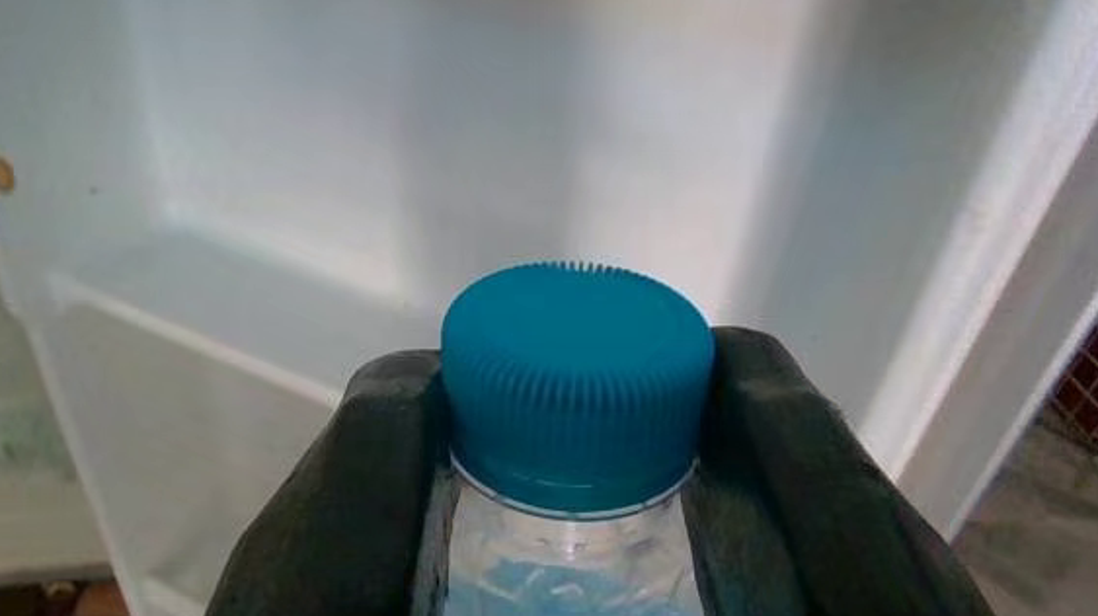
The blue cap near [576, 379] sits 7.6 cm from the camera.
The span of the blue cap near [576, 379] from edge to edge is 2.7 cm.
